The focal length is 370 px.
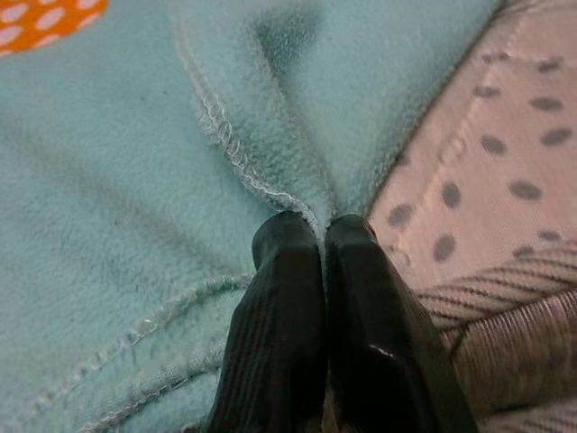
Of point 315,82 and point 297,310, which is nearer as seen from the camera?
point 297,310

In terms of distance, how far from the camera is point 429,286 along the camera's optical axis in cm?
9.3

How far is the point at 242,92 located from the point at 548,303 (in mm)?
88

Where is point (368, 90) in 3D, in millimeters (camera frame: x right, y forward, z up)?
(24, 112, 38)

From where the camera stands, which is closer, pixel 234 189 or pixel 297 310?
pixel 297 310

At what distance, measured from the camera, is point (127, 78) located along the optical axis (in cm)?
12.9

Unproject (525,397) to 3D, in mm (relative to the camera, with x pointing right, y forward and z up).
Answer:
(52, 81, -40)

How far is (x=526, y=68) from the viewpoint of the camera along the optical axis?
0.112 meters

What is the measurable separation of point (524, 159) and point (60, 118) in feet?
0.481

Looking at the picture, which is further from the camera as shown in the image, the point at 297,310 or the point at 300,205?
the point at 300,205

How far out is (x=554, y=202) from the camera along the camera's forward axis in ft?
0.298

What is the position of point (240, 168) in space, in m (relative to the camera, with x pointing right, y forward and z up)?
(-0.013, 0.099, 0.012)

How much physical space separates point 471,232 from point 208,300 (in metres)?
0.070

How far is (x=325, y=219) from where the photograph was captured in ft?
0.309

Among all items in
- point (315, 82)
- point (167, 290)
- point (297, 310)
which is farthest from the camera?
point (315, 82)

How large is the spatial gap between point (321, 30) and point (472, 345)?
0.100 metres

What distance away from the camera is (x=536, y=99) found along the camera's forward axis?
0.107m

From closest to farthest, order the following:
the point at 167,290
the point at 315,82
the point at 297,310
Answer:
the point at 297,310 < the point at 167,290 < the point at 315,82

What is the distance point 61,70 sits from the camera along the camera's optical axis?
139 mm

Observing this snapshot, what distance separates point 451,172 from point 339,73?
0.148 feet

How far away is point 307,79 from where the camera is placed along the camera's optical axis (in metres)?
0.111

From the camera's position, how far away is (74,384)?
0.085 metres
